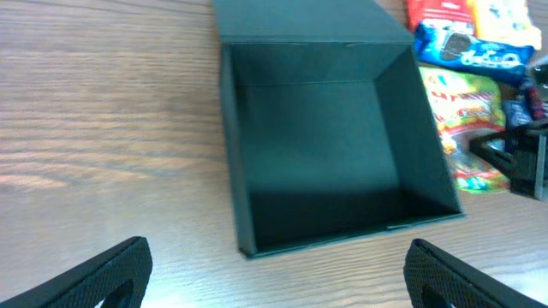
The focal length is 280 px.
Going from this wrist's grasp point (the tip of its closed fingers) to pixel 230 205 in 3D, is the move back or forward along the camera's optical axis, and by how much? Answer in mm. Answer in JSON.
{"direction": "forward", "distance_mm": 187}

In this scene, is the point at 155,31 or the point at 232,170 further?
the point at 155,31

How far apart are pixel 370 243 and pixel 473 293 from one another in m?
0.257

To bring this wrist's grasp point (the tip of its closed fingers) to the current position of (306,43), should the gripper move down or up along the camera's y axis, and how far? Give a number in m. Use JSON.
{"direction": "up", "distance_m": 0.138}

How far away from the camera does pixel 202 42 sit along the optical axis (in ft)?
1.055

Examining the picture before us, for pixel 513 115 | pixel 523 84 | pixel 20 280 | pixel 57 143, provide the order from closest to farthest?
pixel 20 280, pixel 57 143, pixel 513 115, pixel 523 84

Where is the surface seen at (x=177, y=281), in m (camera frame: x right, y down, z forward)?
(-0.091, 0.117, 0.256)

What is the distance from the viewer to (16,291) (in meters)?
0.228

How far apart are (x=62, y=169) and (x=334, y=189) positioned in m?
0.270

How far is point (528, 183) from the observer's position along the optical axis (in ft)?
0.831

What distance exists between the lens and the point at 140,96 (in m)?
0.290

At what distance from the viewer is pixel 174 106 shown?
0.296m

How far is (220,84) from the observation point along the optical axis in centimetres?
29.9

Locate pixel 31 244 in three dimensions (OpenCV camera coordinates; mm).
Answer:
(-212, 78, 238)

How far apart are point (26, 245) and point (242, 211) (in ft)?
0.626

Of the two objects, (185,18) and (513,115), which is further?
(513,115)

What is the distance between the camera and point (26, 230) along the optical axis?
0.240 meters

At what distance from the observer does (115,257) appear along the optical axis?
0.077 meters

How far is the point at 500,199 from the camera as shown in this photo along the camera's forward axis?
0.357 metres

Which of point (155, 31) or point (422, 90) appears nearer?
point (422, 90)

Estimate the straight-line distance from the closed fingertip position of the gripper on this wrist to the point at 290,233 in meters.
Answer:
0.197

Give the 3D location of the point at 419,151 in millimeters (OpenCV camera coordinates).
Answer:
(149, -4, 287)

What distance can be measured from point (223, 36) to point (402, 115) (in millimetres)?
205

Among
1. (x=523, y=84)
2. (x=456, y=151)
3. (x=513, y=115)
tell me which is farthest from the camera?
(x=523, y=84)

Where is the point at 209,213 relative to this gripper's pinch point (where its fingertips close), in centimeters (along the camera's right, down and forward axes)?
(-6.5, 2.5, 18.1)

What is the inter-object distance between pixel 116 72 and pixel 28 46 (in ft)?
0.280

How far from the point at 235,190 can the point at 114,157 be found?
12.3 centimetres
